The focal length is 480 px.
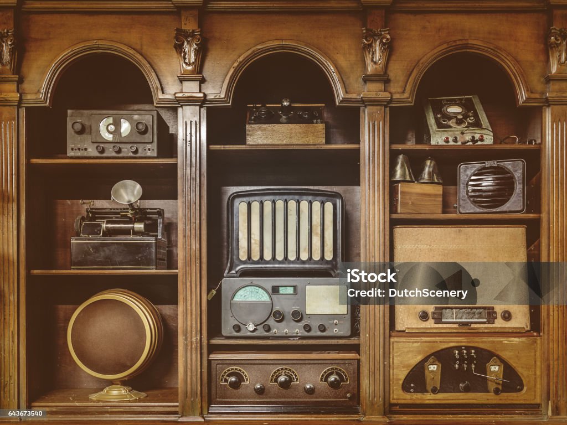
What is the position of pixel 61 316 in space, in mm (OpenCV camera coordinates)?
(-1354, 636, 2912)

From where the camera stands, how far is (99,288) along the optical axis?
2.93 m

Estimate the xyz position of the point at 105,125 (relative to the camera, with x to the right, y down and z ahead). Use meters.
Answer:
(-0.95, -0.46, 2.55)

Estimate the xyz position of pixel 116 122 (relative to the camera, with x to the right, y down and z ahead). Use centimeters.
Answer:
(-89, -48, 254)

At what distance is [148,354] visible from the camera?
8.40 feet

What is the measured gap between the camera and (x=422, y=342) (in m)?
2.45

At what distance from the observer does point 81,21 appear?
251cm

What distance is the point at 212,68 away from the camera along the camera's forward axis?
2496 mm

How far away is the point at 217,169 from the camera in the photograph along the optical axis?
296 cm

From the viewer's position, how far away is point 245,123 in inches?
118

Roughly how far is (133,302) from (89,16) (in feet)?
5.00

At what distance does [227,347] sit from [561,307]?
174 centimetres

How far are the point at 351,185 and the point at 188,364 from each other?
4.66 ft

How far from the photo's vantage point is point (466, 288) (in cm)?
247

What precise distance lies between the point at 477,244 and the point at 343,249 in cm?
70

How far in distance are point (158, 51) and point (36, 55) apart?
2.09 ft

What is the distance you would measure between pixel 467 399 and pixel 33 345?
2293mm

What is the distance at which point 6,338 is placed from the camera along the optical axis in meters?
2.45
